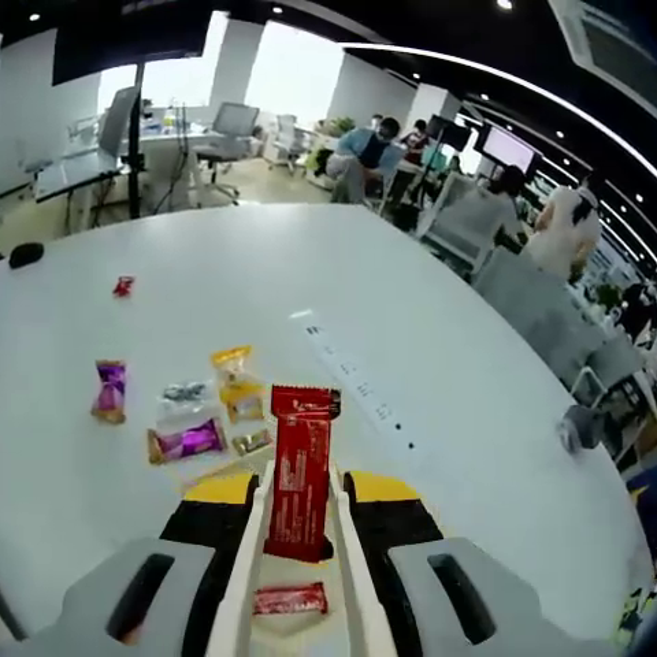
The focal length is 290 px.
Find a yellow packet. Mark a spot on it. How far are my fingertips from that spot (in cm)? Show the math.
Where the fingertips would meet: at (324, 456), depth ~ 12.8 cm
Yellow packet: at (238, 386), depth ~ 34.0 cm
Forward = object depth - fingertip depth = 34.0 - 12.8 = 21.2 cm
Right of the fingertips ~ -8.5 cm
Down from the fingertips ~ 0.3 cm
Total distance = sqrt(forward**2 + right**2 + down**2) = sqrt(21.2**2 + (-8.5)**2 + 0.3**2) = 22.8 cm
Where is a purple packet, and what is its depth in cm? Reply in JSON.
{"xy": [205, 437], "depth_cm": 28.9}
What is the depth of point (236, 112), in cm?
217.0
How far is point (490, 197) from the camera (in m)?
1.368
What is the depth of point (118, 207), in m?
2.183
